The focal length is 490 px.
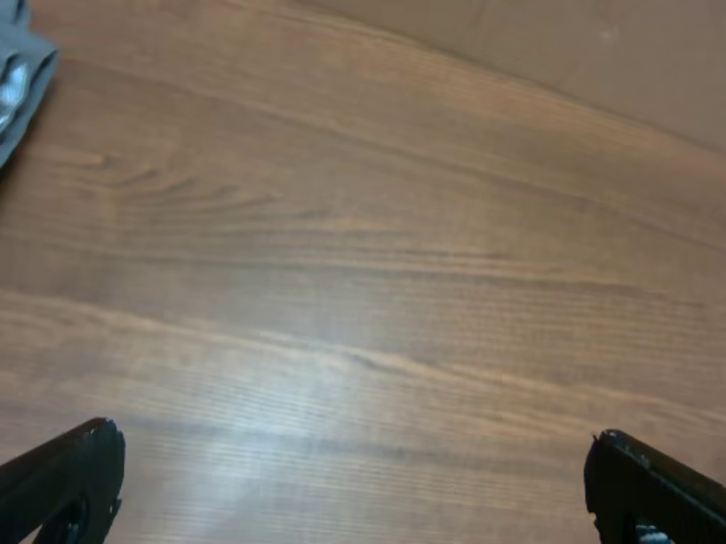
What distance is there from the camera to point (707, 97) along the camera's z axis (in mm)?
625

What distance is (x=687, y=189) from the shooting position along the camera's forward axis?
64.0 centimetres

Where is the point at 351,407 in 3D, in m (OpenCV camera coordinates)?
(-0.009, 0.103, 0.374)

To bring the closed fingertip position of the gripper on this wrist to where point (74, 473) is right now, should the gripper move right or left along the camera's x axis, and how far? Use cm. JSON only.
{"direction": "left", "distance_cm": 4.5}

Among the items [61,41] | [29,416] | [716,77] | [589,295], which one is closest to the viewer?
[29,416]

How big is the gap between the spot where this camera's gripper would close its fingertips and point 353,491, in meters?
0.284

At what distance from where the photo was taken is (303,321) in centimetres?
38.7

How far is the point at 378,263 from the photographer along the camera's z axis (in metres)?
0.432

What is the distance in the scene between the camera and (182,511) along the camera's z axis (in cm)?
31.0

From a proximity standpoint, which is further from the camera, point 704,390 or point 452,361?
point 704,390

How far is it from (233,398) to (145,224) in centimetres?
14.9

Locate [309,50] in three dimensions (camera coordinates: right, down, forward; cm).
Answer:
(-5.5, -22.7, 50.2)

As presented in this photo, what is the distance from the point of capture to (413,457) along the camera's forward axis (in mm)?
376

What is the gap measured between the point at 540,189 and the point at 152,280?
0.407 meters

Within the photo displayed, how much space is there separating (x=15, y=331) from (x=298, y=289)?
19.4cm

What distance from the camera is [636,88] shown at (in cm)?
61.7

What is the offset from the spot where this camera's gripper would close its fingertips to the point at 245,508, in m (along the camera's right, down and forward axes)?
(-0.076, 0.123, 0.228)

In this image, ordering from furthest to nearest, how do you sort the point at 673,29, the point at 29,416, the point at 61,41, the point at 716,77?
1. the point at 716,77
2. the point at 673,29
3. the point at 61,41
4. the point at 29,416

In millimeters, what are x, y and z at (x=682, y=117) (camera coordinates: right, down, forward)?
(427, -207, 655)

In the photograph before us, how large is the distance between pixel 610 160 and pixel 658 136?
121 millimetres

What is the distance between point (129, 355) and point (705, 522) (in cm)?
34.0

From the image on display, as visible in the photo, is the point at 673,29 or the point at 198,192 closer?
the point at 198,192

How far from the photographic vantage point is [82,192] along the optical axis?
36.6 centimetres

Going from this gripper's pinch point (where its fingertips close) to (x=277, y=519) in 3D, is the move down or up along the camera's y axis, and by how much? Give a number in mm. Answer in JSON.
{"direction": "down", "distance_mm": 132}

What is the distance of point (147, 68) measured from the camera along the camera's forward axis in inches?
16.83

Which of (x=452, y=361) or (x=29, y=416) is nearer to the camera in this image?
(x=29, y=416)
